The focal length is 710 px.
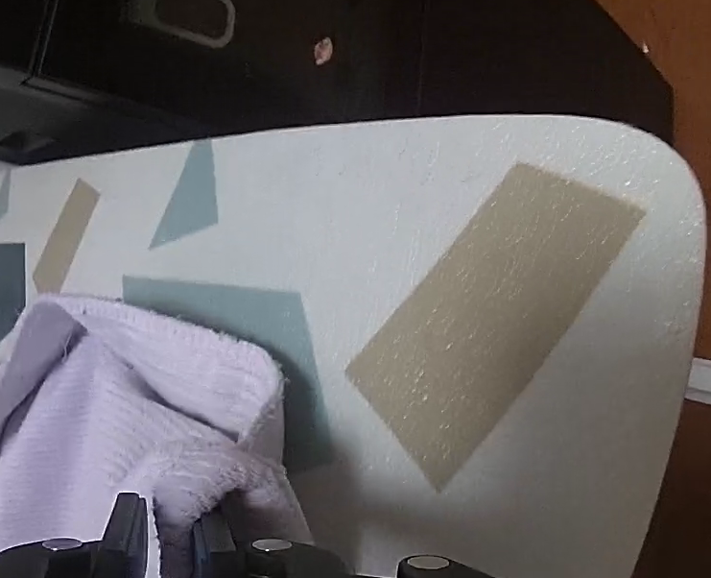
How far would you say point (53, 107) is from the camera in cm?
35.9

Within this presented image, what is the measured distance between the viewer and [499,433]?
167 mm

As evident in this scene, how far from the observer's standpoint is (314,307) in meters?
0.223

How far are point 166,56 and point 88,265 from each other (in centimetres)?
12.1

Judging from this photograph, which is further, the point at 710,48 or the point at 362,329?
the point at 710,48

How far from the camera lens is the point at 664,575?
0.777 meters

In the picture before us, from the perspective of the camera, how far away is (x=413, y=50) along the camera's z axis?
49.7 centimetres

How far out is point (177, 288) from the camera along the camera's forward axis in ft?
0.940

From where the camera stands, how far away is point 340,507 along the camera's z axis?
0.200 meters

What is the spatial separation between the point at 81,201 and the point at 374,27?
0.232 metres

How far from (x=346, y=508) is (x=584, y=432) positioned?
76mm

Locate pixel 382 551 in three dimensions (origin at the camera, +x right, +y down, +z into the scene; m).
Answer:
(0.009, 0.069, 0.185)

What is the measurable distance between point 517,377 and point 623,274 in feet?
0.115

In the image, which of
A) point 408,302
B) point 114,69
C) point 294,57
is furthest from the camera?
point 294,57

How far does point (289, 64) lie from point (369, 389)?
28.1 centimetres

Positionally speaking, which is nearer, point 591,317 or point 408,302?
point 591,317

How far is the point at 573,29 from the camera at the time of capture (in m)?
0.661

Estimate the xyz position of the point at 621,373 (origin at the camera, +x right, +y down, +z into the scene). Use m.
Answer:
(0.058, 0.017, 0.148)

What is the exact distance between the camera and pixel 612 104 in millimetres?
722

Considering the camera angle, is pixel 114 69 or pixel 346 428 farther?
pixel 114 69

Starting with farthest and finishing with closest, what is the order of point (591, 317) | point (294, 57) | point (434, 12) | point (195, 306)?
point (434, 12) > point (294, 57) > point (195, 306) > point (591, 317)

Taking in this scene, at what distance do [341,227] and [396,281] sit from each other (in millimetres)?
30

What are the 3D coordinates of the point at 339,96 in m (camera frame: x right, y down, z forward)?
(-0.007, -0.122, 0.452)
